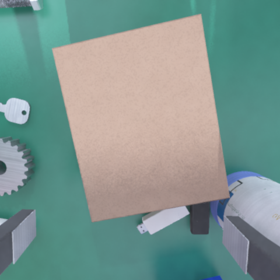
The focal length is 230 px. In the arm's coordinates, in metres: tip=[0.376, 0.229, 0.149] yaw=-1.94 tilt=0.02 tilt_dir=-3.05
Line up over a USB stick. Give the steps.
USB stick: at (199, 218)
Spot straight below the gripper: (127, 191)
Error right in the picture: about 0.057 m
Error up in the picture: about -0.019 m
Picture right, in the arm's axes = (cos(yaw), sin(yaw)) = (cos(-1.94), sin(-1.94)) = (-0.361, -0.933)
Picture up, in the arm's axes = (-sin(yaw), cos(yaw)) = (0.933, -0.361)
Move = error right * picture right + error up * picture up = 0.057 * (-0.361, -0.933) + (-0.019) * (0.933, -0.361) = (-0.038, -0.046) m
New position = tip + move = (0.376, 0.229) + (-0.038, -0.046) = (0.338, 0.183) m
Length of the move = sqrt((-0.038)^2 + (-0.046)^2) = 0.060 m
Lined up to begin with (within 0.02 m)? 0.060 >= 0.02, so no
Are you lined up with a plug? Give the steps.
Plug: at (161, 219)
Spot straight below the gripper: (127, 191)
Error right in the picture: about 0.026 m
Error up in the picture: about -0.020 m
Picture right, in the arm's axes = (cos(yaw), sin(yaw)) = (cos(-1.94), sin(-1.94)) = (-0.361, -0.933)
Picture up, in the arm's axes = (-sin(yaw), cos(yaw)) = (0.933, -0.361)
Move = error right * picture right + error up * picture up = 0.026 * (-0.361, -0.933) + (-0.020) * (0.933, -0.361) = (-0.028, -0.017) m
New position = tip + move = (0.376, 0.229) + (-0.028, -0.017) = (0.348, 0.212) m
Length of the move = sqrt((-0.028)^2 + (-0.017)^2) = 0.033 m
Lined up (within 0.02 m)? 0.033 >= 0.02, so no
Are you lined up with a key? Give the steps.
Key: at (11, 109)
Spot straight below the gripper: (127, 191)
Error right in the picture: about -0.092 m
Error up in the picture: about 0.065 m
Picture right, in the arm's axes = (cos(yaw), sin(yaw)) = (cos(-1.94), sin(-1.94)) = (-0.361, -0.933)
Picture up, in the arm's axes = (-sin(yaw), cos(yaw)) = (0.933, -0.361)
Move = error right * picture right + error up * picture up = -0.092 * (-0.361, -0.933) + 0.065 * (0.933, -0.361) = (0.094, 0.062) m
New position = tip + move = (0.376, 0.229) + (0.094, 0.062) = (0.470, 0.291) m
Length of the move = sqrt(0.094^2 + 0.062^2) = 0.113 m
Lined up (within 0.02 m)? 0.113 >= 0.02, so no
